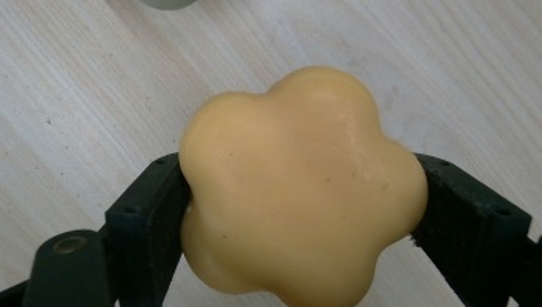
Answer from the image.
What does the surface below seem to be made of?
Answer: Light wood or wood-look laminate
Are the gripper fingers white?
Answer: No, the gripper fingers are black.
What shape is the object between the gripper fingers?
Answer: Rounded, lobed flower shape
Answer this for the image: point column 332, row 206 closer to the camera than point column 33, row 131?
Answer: Yes.
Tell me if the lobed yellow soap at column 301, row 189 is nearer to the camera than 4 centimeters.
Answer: No.
